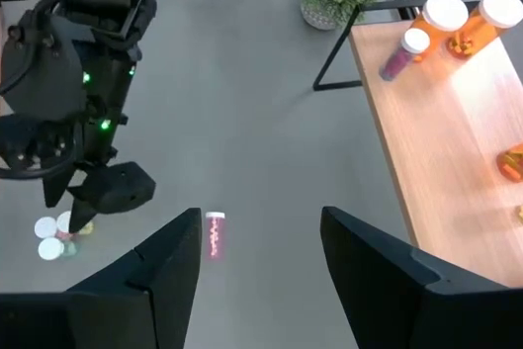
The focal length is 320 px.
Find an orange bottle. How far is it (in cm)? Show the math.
Position in the image: (441, 19)
Opposite edges: (421, 12), (446, 39)
Span in pixels = sqrt((446 - 421)^2 + (39 - 12)^2) = 37 px
Real span ≈ 4.1 cm
Distance = focal length * real span / span in pixels = 320 * 4.1 / 37 = 35.5 cm
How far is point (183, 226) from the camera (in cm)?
8.9
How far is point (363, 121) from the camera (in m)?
0.53
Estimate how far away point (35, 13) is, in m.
0.22
